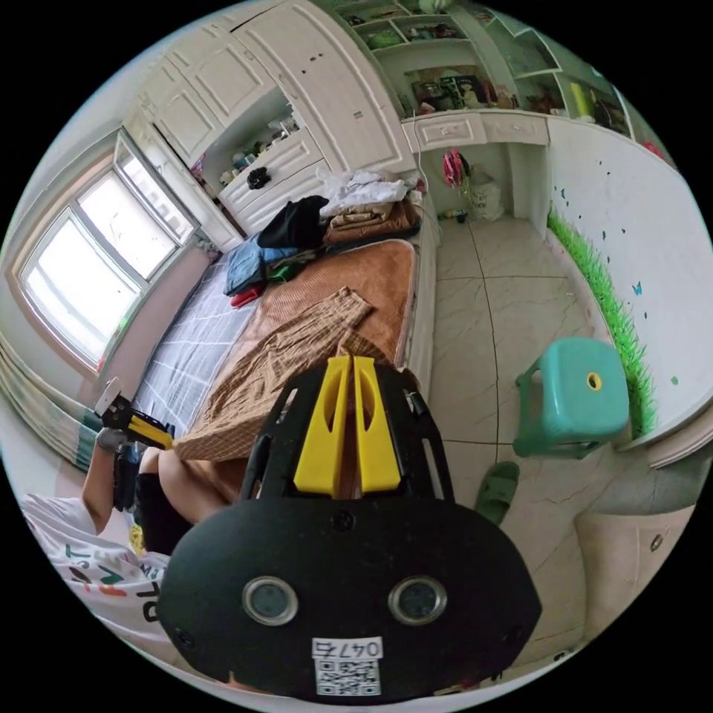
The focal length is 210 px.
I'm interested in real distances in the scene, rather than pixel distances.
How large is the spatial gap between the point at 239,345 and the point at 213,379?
19.2 cm

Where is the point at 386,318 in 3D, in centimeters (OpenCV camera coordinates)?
(7.3, -12.7, 56.5)

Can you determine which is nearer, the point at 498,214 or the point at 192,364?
the point at 192,364

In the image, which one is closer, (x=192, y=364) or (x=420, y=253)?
(x=420, y=253)

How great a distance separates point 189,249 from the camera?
178.0 cm

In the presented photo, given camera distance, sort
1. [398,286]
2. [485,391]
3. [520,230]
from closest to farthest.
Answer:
1. [398,286]
2. [485,391]
3. [520,230]

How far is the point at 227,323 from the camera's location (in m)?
1.03

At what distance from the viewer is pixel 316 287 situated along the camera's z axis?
80.1cm

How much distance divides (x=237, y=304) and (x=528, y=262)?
1.96 meters

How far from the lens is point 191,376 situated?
92.0cm

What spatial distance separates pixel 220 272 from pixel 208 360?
1.41 m

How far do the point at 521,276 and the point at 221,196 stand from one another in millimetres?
2597

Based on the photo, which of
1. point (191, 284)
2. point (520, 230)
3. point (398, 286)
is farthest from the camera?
point (191, 284)

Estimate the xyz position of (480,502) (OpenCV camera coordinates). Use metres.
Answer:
(0.492, 0.563, 0.662)

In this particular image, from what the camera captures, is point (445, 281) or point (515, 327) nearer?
point (515, 327)

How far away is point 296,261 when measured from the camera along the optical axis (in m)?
0.94

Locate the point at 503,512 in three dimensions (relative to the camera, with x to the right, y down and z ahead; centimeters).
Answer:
(57.4, 58.7, 58.8)

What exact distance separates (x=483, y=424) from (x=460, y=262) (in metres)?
1.18

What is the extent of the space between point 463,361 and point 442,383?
0.17 metres

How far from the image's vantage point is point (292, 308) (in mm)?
796

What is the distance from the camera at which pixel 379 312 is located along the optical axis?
587 mm

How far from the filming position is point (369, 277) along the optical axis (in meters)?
0.70

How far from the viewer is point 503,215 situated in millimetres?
1453
